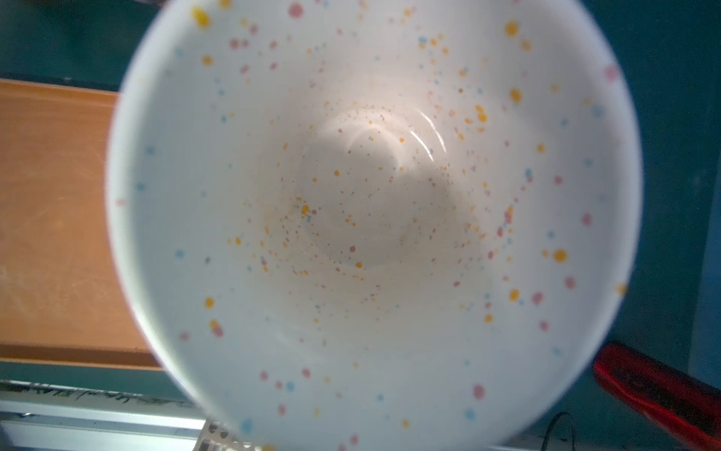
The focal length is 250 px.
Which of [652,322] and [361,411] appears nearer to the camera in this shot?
[361,411]

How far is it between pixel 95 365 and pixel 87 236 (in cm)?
10.5

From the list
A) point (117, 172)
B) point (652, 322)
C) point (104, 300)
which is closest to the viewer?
point (117, 172)

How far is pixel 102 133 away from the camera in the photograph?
0.22m

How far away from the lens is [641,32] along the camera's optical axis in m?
0.25

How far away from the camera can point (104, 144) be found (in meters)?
0.22

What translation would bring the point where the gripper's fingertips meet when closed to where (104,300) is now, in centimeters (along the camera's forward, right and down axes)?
(13.1, -23.0, 2.7)

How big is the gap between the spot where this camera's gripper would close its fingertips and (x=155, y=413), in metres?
0.27

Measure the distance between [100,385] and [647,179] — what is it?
56.2cm

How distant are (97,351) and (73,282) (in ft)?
0.20

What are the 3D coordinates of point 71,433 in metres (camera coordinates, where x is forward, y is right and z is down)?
(0.230, -0.264, 0.191)

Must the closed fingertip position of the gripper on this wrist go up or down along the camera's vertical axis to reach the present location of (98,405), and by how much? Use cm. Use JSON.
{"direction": "down", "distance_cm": 12.0}

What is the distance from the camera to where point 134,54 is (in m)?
0.22

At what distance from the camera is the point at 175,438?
23.7 centimetres

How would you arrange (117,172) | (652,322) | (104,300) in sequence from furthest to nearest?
(652,322) > (104,300) > (117,172)

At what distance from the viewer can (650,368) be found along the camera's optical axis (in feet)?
0.71

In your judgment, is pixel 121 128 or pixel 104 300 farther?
pixel 104 300

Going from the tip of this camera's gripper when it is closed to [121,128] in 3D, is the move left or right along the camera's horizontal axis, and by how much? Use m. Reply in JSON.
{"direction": "left", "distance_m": 0.038}

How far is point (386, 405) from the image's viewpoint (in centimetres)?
5.3

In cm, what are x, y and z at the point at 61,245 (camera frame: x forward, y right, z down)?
(22.2, -26.5, 3.1)

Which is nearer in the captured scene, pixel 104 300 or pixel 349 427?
pixel 349 427

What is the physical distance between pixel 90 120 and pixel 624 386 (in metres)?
0.52

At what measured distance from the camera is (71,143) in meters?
0.22

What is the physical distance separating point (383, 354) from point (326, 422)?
0.068 feet

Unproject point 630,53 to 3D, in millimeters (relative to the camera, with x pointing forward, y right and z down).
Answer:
(251, 267, -143)

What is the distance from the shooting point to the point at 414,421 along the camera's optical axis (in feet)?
0.16

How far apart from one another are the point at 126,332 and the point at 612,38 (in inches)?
20.86
